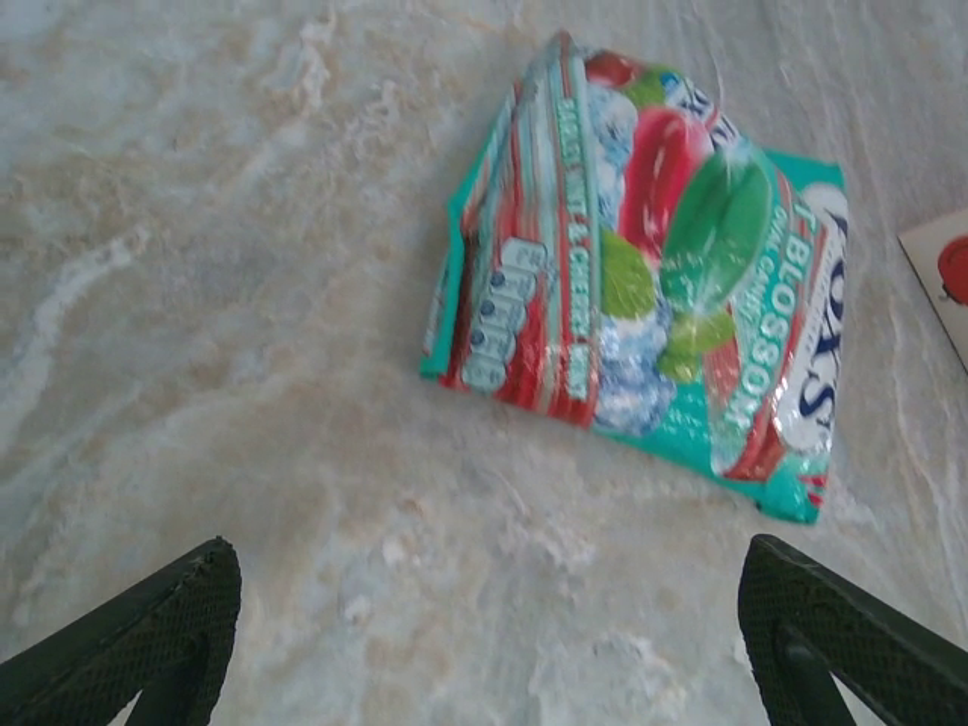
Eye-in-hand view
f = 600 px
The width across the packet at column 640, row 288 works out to 13.3cm.
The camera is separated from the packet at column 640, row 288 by 16.6cm.
